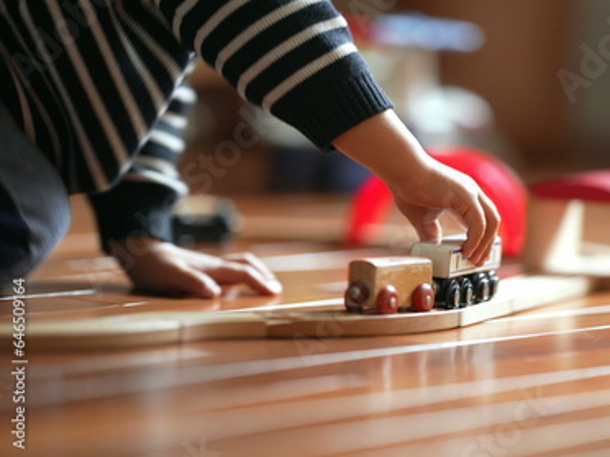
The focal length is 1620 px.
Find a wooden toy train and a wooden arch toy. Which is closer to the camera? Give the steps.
Wooden toy train: pixel (422, 279), depth ≈ 117.5 cm
Wooden arch toy: pixel (466, 164), depth ≈ 155.9 cm
Depths: 117.5 < 155.9
Answer: wooden toy train
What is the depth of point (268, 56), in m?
1.096
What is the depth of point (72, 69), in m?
1.161
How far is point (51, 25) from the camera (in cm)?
115.3
